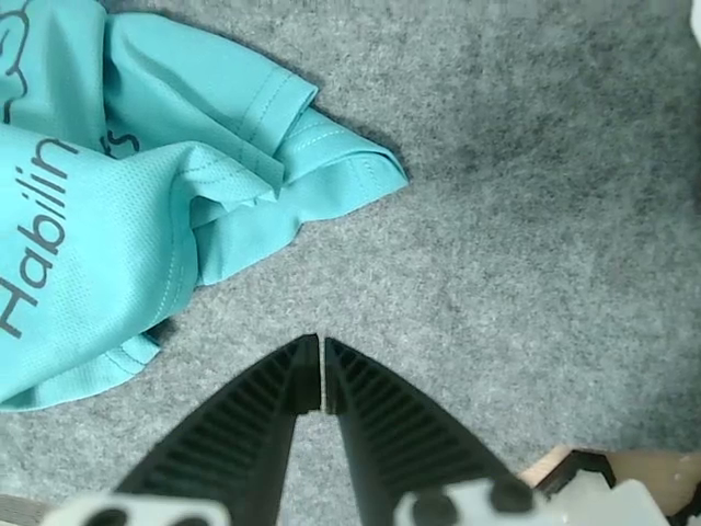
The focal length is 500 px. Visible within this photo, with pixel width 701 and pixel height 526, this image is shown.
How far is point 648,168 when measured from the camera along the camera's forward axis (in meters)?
0.18

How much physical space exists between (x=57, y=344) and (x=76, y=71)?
0.307 ft

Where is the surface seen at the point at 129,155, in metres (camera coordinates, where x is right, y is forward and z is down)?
(-0.077, 0.182, -0.038)

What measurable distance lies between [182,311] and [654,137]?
18.9 centimetres

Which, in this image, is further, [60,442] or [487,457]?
[60,442]

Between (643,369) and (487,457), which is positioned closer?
(487,457)

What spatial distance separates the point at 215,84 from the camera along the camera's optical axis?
17.4 centimetres

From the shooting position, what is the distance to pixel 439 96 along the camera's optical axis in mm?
173

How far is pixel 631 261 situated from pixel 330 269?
11.4cm

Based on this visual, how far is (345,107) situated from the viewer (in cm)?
17.7

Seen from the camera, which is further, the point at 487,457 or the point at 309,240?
the point at 309,240

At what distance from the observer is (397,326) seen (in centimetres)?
20.4

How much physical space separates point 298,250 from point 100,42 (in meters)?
0.10

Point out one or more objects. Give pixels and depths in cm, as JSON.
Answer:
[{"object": "turquoise shirt", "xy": [121, 197], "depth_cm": 15.4}]

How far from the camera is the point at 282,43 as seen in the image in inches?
6.81

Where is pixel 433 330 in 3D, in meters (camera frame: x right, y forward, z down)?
(0.037, 0.204, 0.029)

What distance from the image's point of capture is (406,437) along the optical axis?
0.10 metres

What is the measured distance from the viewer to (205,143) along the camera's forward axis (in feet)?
0.58
